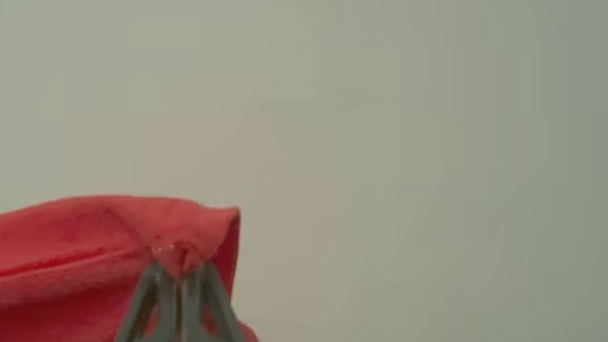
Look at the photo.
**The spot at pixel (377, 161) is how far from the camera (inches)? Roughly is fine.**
about 18 inches

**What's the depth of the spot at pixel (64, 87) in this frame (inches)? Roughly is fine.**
about 17 inches

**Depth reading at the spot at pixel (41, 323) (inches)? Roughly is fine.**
about 5 inches

